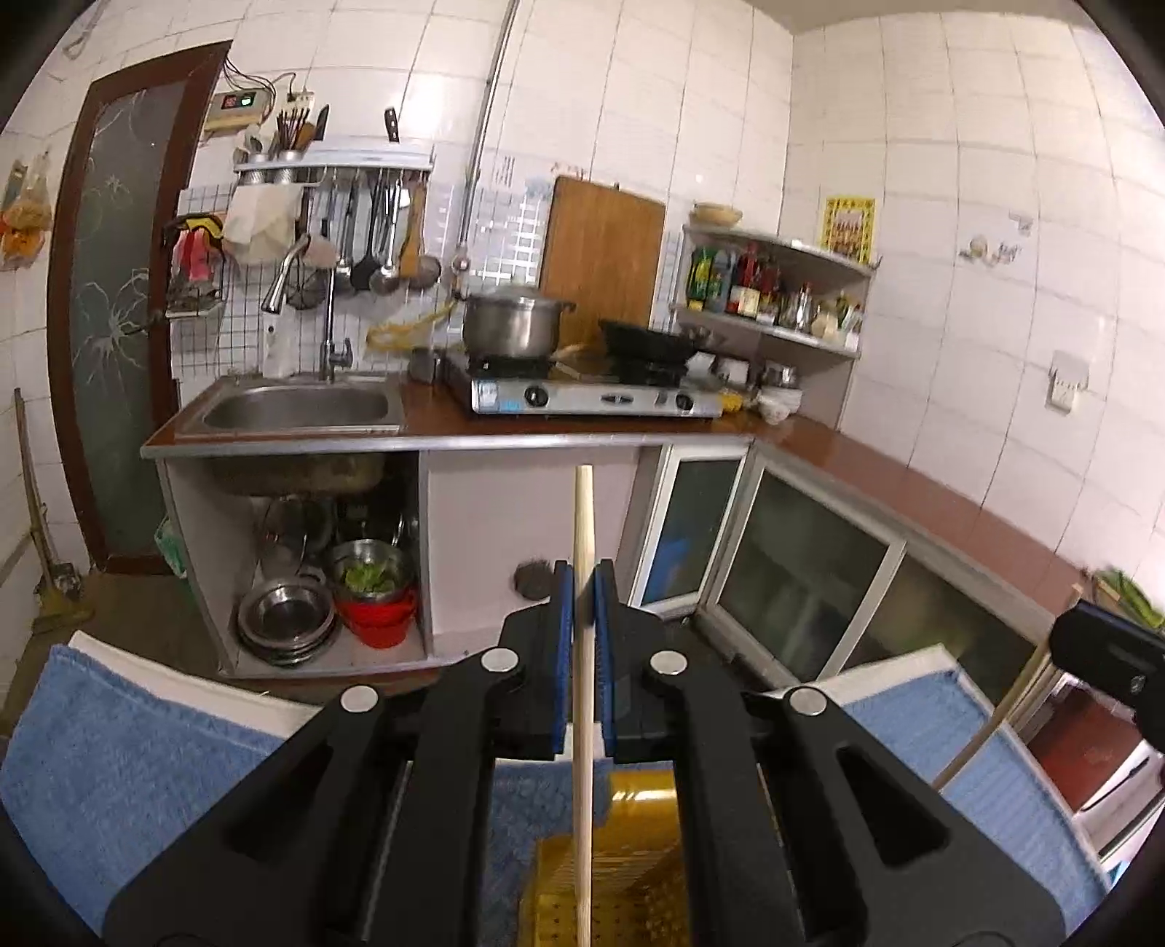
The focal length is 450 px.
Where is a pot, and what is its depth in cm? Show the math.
Pixel: (511, 320)
Edge pixels: (465, 320), (559, 322)
Size in pixels = sqrt((559 - 465)^2 + (322 - 320)^2) = 94 px
Physical size: about 23.1 cm
Distance from the camera = focal length * physical size / size in pixels = 450 * 23.1 / 94 = 110.6 cm
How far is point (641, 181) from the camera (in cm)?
138.1
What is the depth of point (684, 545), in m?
1.335
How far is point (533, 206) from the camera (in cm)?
127.1
